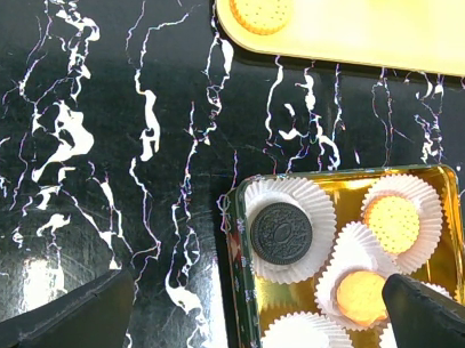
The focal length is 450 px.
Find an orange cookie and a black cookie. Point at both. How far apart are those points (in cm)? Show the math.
Orange cookie: pixel (359, 297), depth ≈ 33.8 cm
Black cookie: pixel (280, 226), depth ≈ 32.6 cm
Gap across the image ≈ 8.1 cm
Depth gap = 33.8 - 32.6 = 1.2 cm
Straight-line distance = sqrt(gap across the image^2 + depth gap^2) = sqrt(8.1^2 + 1.2^2) = 8.2 cm
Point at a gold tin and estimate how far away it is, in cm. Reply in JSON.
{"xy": [253, 300], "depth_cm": 28.7}
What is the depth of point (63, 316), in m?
0.100
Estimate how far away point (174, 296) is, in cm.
32.2
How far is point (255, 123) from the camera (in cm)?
34.7
